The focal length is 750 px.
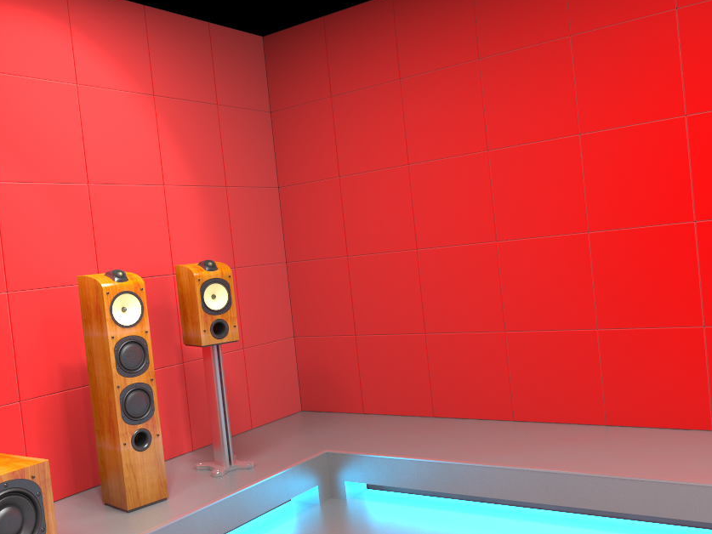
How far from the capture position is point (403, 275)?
452 centimetres

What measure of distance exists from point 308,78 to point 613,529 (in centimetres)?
314

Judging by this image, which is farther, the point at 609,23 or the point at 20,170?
the point at 609,23

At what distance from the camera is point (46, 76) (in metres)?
3.62

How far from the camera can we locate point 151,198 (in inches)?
161

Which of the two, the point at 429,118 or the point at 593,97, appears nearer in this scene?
the point at 593,97

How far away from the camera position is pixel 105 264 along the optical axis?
12.5 ft

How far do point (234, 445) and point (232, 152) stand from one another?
1776 mm

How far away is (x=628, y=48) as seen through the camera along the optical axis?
3.73 metres

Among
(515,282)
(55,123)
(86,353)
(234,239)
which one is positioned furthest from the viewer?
(234,239)

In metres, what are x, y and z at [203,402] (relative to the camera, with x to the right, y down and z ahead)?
(-0.88, 0.78, 4.30)

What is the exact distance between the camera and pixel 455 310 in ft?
14.2

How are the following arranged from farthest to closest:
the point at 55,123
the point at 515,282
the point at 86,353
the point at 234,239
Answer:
the point at 234,239 > the point at 515,282 > the point at 55,123 > the point at 86,353

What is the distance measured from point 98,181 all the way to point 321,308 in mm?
1677

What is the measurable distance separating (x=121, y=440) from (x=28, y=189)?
1259 mm

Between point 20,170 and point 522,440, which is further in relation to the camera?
point 522,440

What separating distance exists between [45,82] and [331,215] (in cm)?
187

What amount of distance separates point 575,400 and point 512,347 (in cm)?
43

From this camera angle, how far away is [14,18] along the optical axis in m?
3.50

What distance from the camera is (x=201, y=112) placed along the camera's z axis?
446 centimetres

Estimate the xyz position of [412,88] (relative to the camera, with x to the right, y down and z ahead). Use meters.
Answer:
(0.33, -1.03, 4.39)

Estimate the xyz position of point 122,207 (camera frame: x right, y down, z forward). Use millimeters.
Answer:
(-1228, -310, 3930)

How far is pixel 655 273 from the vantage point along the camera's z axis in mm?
3728
